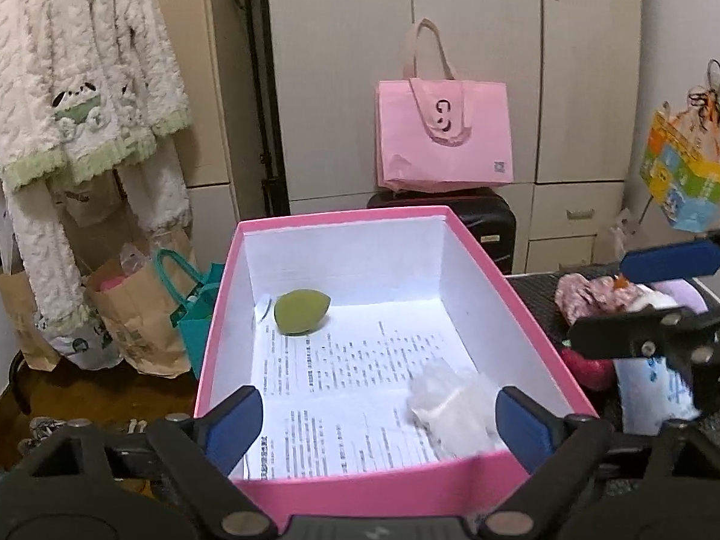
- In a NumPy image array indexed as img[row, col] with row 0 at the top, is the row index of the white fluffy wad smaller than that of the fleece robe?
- no
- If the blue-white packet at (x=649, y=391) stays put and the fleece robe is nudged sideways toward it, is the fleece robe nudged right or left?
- right
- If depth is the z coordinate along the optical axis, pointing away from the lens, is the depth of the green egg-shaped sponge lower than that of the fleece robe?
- yes
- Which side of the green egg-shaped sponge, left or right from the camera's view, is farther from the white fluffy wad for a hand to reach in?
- left
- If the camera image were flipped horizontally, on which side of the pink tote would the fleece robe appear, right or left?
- right
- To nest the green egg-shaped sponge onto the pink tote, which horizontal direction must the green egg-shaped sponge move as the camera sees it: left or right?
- right
